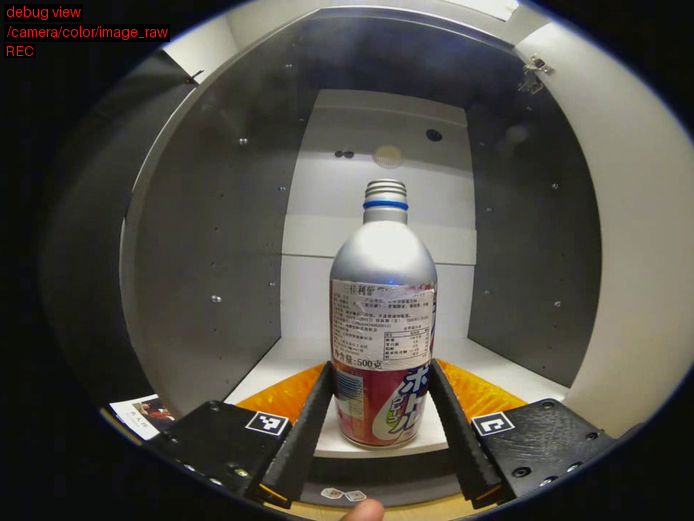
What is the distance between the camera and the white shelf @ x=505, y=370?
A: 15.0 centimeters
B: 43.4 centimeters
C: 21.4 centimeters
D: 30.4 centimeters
C
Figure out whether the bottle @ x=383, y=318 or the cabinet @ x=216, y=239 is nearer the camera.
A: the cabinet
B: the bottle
B
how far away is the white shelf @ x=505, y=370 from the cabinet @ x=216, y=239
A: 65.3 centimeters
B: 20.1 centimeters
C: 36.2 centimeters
C
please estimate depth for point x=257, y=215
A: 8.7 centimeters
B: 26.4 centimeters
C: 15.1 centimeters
B
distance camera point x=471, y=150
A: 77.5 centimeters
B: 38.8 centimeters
B
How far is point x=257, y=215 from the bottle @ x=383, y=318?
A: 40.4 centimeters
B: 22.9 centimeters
B
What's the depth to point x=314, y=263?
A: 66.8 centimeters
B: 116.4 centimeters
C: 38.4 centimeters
C
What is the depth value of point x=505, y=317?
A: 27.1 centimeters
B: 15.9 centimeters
A
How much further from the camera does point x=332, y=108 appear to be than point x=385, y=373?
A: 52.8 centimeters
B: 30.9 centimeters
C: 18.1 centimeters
B
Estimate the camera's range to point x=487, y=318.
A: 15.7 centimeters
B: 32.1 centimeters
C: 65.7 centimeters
B
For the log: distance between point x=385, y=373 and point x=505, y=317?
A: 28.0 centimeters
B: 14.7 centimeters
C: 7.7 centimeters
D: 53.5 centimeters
A
